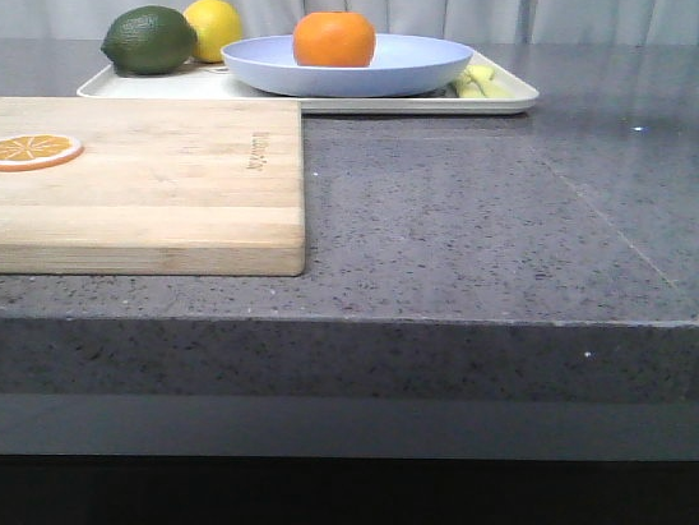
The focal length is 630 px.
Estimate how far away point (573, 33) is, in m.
0.821
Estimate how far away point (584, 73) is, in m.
0.852
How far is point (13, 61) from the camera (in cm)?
85.2
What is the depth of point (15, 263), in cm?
26.9
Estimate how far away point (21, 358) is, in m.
0.254
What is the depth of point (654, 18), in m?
0.817
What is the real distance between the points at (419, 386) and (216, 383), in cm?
8.3
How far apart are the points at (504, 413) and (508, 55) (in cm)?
65.9
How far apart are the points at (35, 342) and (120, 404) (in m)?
0.055
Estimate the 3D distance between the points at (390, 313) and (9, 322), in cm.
15.1
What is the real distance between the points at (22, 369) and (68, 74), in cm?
69.7
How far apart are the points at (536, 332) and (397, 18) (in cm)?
65.2
